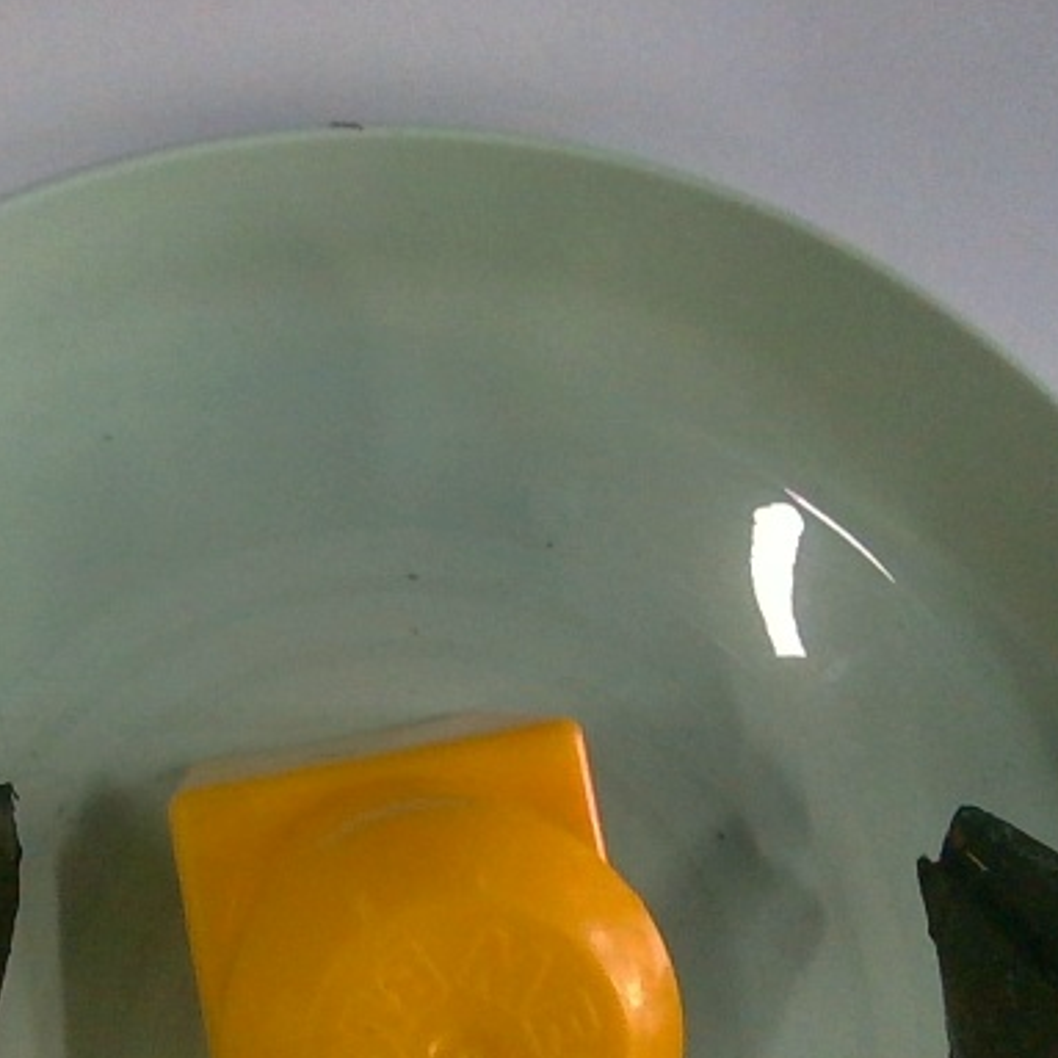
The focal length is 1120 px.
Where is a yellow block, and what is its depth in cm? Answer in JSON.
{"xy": [429, 993], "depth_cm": 7.5}
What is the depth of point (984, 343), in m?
0.113
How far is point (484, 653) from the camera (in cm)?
11.6
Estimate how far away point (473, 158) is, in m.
0.108
